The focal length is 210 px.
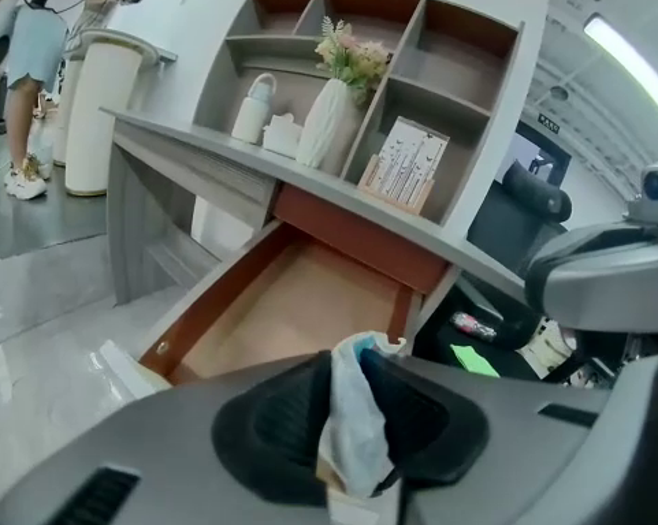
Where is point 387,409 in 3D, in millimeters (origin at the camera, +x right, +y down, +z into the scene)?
(26, 69, 83)

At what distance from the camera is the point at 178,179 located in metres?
0.280

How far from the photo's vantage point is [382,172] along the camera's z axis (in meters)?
0.298

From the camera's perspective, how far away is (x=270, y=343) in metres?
0.208

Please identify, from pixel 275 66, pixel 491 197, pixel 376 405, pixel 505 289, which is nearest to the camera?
pixel 376 405

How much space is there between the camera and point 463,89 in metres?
0.387

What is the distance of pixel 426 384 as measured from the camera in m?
0.065

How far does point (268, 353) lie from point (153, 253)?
72.2 centimetres

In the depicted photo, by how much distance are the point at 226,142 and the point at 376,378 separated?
0.241 metres

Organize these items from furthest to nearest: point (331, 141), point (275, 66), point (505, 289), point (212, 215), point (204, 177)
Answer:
point (212, 215), point (275, 66), point (331, 141), point (204, 177), point (505, 289)

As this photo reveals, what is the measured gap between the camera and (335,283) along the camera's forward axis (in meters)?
0.278

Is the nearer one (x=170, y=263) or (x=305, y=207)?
(x=305, y=207)

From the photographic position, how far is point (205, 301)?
0.585ft

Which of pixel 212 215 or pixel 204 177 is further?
pixel 212 215

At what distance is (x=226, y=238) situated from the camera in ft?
2.626

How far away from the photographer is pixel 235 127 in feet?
1.724

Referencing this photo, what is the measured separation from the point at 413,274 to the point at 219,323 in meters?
0.213

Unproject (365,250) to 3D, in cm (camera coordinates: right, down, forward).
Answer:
(3.9, -1.2, 21.5)

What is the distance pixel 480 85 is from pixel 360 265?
60.9 centimetres

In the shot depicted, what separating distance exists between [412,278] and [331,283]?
11.0 cm

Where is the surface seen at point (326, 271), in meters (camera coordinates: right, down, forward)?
(-0.004, 0.013, 0.289)

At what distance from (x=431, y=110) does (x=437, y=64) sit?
17.1 centimetres

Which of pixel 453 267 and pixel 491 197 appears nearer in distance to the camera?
pixel 453 267
